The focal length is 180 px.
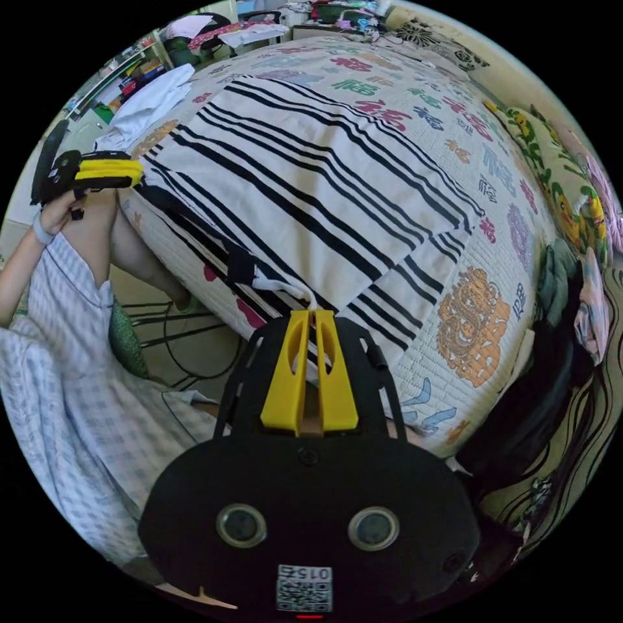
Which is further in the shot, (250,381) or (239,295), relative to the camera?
(239,295)

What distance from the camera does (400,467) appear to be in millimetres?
39

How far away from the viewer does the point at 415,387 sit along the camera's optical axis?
19.9 cm

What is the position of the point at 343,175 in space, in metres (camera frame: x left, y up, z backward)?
(-0.044, 0.178, -0.192)

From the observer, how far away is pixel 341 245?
0.186m

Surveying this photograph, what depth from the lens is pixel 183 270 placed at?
22.6cm

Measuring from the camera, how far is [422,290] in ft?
0.658

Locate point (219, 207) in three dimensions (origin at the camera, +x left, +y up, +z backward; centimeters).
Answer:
(11.5, 13.6, -19.1)

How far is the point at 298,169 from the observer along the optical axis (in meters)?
0.188

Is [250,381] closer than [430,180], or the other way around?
[250,381]

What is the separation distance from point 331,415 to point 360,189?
242 millimetres

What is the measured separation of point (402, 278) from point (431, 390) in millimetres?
155

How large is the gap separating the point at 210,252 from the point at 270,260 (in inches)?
3.36

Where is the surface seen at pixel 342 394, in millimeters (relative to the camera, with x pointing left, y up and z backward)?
(-13, -31, -67)

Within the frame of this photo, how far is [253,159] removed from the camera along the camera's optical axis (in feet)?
0.610

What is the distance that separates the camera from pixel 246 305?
209 mm

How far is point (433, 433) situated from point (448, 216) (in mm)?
329

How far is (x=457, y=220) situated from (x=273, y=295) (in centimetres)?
29.0

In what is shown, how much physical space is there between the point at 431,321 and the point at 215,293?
284mm

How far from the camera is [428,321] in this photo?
0.673 feet
